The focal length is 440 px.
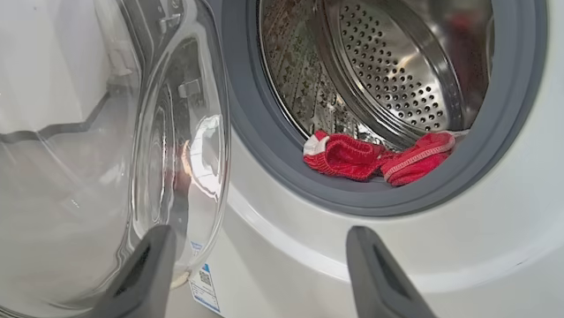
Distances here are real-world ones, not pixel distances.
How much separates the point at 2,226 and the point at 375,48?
67.8 centimetres

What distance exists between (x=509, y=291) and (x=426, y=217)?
0.297 feet

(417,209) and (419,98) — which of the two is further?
(419,98)

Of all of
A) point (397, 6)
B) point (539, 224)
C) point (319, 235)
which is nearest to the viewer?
point (539, 224)

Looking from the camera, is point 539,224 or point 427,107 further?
point 427,107

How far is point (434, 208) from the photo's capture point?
1.324 ft

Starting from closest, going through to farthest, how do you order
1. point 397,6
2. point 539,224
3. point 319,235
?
1. point 539,224
2. point 319,235
3. point 397,6

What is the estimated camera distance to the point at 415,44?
2.416 ft

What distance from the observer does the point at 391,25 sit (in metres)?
0.748

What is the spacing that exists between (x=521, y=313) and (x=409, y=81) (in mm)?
472

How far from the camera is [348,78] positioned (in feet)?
2.666

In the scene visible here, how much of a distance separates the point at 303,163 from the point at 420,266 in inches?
6.91

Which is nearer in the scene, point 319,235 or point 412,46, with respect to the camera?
point 319,235

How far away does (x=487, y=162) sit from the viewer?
355 mm

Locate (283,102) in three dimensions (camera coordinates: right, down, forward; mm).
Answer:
(-1, -72, 570)

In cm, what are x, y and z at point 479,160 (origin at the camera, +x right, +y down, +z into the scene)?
(15.3, 0.2, 35.6)

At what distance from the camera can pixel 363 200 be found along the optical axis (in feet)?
1.482

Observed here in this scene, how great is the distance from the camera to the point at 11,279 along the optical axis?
215mm

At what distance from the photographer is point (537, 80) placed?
1.029 feet

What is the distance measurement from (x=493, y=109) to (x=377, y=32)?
1.523 feet

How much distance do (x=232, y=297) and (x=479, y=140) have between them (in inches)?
17.72

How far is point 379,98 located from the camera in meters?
0.796

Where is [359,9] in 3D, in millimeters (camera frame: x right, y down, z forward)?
(126, -249, 768)
